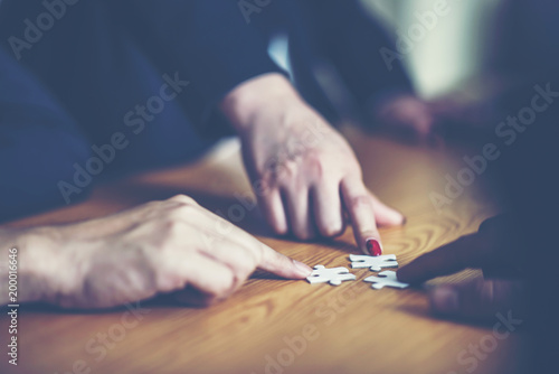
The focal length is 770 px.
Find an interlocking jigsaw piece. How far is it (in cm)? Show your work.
Location: (373, 261)
Opposite edges: (350, 260), (397, 262)
Apparent size = sqrt((397 - 350)**2 + (262 - 260)**2) = 47 px
Physical size ~ 2.6 cm
Depth = focal length * physical size / apparent size = 770 * 2.6 / 47 = 42.6 cm
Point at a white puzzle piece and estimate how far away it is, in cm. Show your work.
Location: (385, 280)
Opposite edges: (363, 279), (408, 284)
Apparent size = sqrt((408 - 363)**2 + (284 - 279)**2) = 45 px
Physical size ~ 2.4 cm
Depth = focal length * physical size / apparent size = 770 * 2.4 / 45 = 41.1 cm
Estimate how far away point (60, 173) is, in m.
0.547
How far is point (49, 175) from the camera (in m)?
0.540
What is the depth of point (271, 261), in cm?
40.5
